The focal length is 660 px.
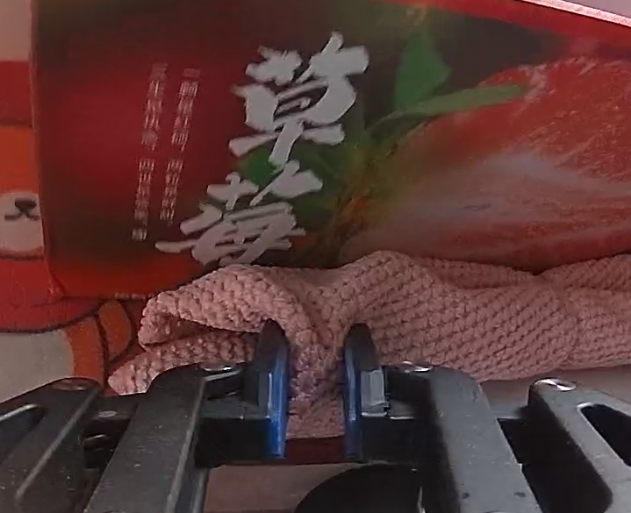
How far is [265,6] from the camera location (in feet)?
0.403

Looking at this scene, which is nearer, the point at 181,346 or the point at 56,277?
the point at 181,346

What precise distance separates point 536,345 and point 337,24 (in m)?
0.120

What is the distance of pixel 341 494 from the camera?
17.8 centimetres

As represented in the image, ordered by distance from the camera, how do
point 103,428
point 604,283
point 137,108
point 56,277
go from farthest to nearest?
1. point 604,283
2. point 56,277
3. point 137,108
4. point 103,428

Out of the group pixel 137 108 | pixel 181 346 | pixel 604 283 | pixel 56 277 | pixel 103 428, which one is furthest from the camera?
pixel 604 283

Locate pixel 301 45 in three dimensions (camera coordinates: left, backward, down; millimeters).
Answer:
(3, -133, -44)

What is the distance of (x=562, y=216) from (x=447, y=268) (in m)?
0.044

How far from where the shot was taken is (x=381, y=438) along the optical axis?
104 mm

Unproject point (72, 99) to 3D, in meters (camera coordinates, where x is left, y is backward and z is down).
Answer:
(0.053, -0.134, -0.033)

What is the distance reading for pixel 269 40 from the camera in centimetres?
13.0

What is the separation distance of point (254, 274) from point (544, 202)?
9.8 centimetres

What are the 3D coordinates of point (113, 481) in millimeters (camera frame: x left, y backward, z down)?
(24, -72, 27)

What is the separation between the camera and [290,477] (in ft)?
0.590

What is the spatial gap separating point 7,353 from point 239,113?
0.109m

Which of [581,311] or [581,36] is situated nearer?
[581,36]

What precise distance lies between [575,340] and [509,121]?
0.278 feet

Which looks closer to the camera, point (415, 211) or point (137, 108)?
point (137, 108)

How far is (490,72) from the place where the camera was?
0.148m

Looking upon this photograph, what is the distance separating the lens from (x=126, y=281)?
0.197m

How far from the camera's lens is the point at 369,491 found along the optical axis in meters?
0.178

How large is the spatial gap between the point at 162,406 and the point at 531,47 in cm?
11.4

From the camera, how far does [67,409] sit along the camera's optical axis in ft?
0.293
